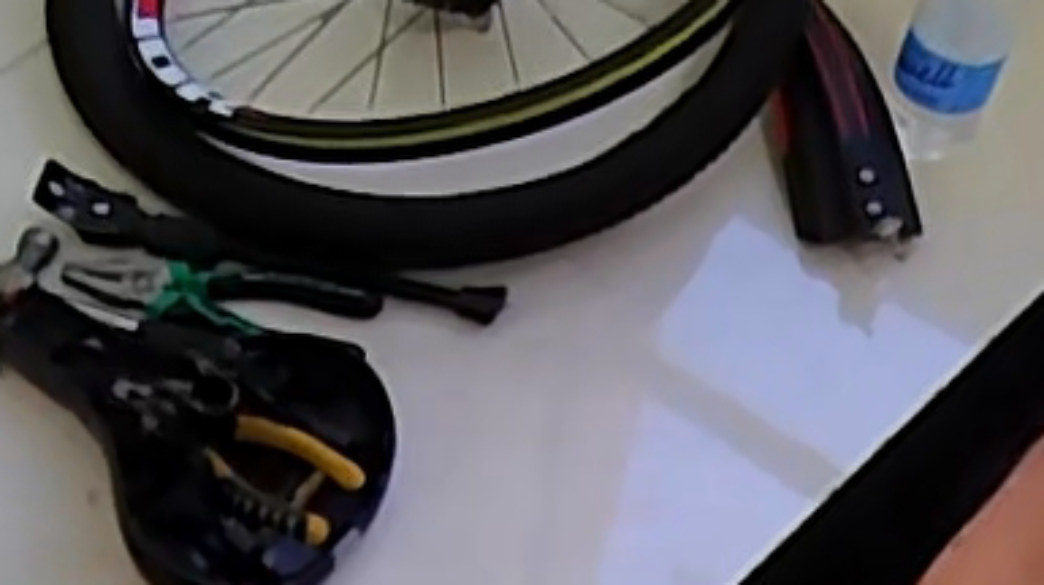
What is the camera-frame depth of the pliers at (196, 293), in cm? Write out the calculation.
Edges: (55, 275), (381, 310)
Real size parallel to the image plane ≈ 19.5 cm
Size in the image = √((381 − 55)² + (310 − 275)²) = 328 px
Focal length ≈ 1530 px
Depth = focal length × real size / size in the image = 1530 × 19.5 / 328 = 91.0 cm
